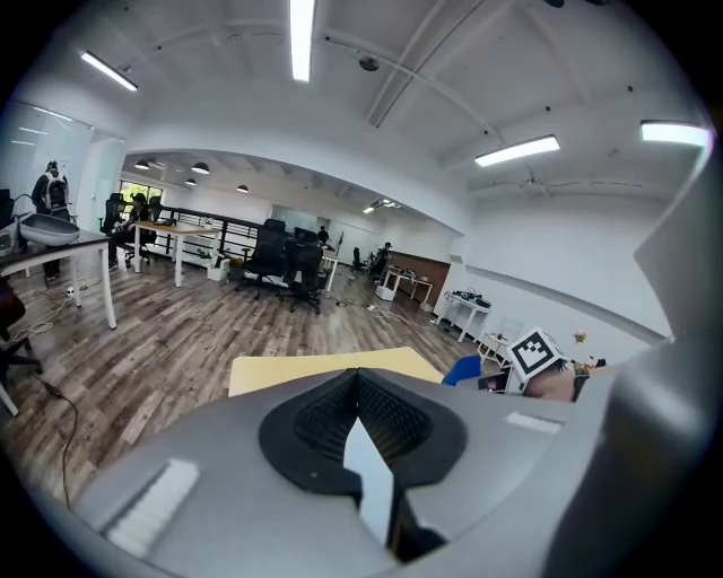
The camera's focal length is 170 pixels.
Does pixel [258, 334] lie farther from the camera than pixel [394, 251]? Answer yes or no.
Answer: No.
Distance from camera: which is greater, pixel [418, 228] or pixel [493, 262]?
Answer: Pixel [418, 228].
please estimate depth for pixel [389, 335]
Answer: 8.0 feet.
